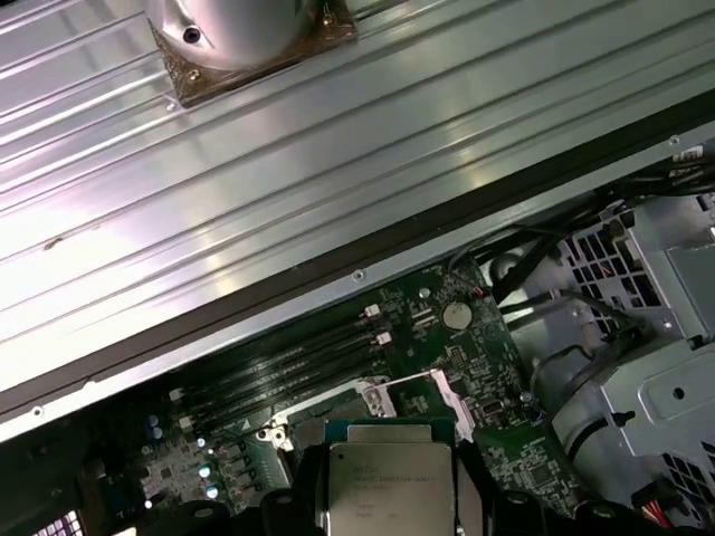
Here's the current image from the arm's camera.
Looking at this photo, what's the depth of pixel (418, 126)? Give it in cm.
36.4
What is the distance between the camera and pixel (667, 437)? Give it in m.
0.225
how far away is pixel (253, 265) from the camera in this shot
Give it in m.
0.362
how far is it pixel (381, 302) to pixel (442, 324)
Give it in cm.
4.7
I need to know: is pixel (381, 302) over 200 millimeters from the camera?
yes
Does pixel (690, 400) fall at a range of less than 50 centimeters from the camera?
yes
